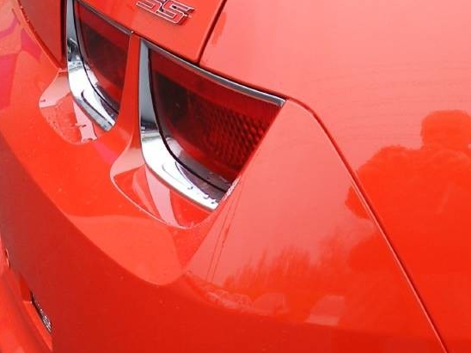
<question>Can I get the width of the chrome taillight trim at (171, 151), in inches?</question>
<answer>Looks like 10.0 in.</answer>
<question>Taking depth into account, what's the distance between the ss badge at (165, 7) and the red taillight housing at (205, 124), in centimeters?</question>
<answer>Roughly 18.5 cm.</answer>
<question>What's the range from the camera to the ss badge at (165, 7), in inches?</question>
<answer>The depth is 88.8 in.</answer>
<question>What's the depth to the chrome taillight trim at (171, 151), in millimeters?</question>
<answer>Roughly 2318 mm from the viewpoint.</answer>
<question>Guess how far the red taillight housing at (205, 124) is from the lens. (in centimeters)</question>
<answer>It's 226.3 cm away.</answer>
